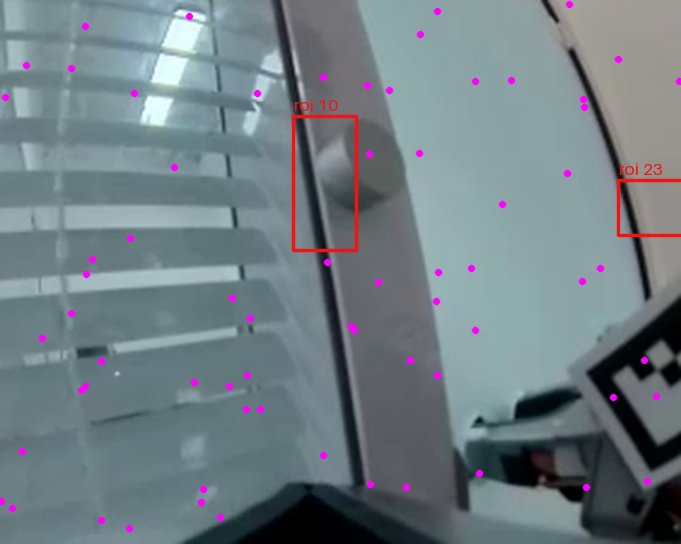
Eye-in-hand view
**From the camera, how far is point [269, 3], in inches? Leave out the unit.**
5.5

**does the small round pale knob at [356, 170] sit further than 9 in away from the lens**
no

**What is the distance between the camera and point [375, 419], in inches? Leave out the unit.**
4.9

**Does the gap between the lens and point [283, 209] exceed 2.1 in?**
yes

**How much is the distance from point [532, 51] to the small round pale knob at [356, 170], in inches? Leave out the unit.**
29.0

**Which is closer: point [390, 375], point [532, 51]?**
point [390, 375]

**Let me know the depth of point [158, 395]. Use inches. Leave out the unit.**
4.0

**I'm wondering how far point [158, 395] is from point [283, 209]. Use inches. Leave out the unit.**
3.1

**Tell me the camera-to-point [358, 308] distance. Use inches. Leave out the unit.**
5.1

